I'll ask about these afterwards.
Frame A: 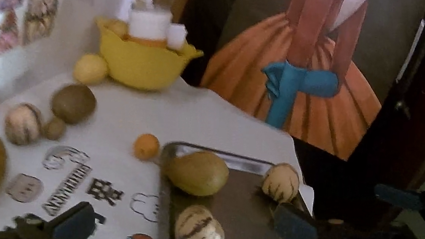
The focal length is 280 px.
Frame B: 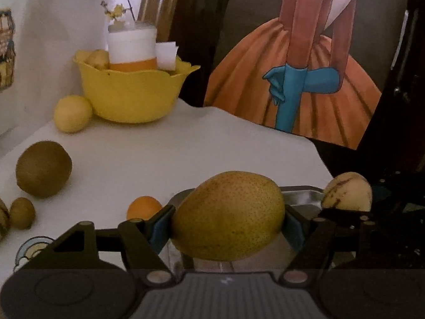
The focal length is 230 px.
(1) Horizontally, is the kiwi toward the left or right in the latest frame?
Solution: left
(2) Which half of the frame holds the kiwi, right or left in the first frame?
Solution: left
